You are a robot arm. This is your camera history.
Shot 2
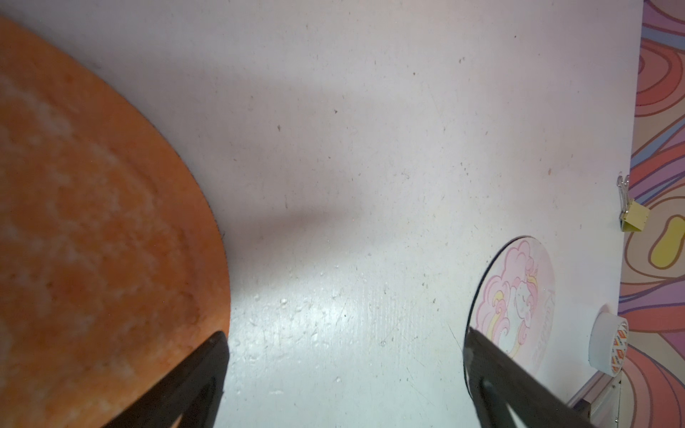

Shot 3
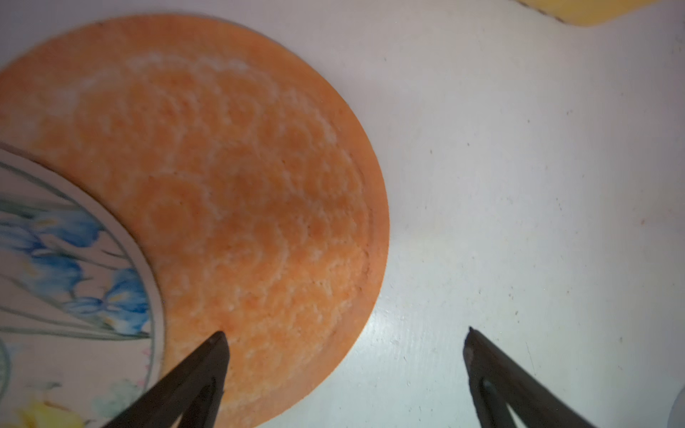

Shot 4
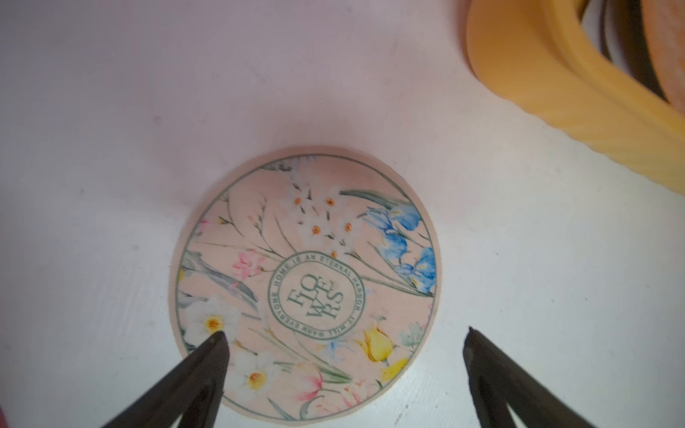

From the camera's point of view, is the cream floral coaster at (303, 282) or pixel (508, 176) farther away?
pixel (508, 176)

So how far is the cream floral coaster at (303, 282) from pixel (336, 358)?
6 centimetres

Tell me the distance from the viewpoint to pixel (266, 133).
14 centimetres

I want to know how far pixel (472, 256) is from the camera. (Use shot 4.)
18 centimetres

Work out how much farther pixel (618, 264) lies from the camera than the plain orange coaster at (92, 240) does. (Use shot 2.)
35 centimetres

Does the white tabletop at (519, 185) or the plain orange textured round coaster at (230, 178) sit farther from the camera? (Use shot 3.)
the white tabletop

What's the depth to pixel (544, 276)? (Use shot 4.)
20 centimetres

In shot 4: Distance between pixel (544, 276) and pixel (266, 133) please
24 centimetres

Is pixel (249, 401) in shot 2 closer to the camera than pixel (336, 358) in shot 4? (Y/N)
Y

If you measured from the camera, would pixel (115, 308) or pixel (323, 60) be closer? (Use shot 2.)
pixel (115, 308)

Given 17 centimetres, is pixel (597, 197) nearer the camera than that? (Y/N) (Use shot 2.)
N

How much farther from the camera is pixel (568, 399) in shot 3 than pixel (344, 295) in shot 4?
10 centimetres

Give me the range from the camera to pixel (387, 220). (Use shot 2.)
16 centimetres

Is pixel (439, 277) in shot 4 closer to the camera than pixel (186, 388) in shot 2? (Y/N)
N

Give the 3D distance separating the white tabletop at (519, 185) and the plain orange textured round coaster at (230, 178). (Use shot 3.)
23 centimetres

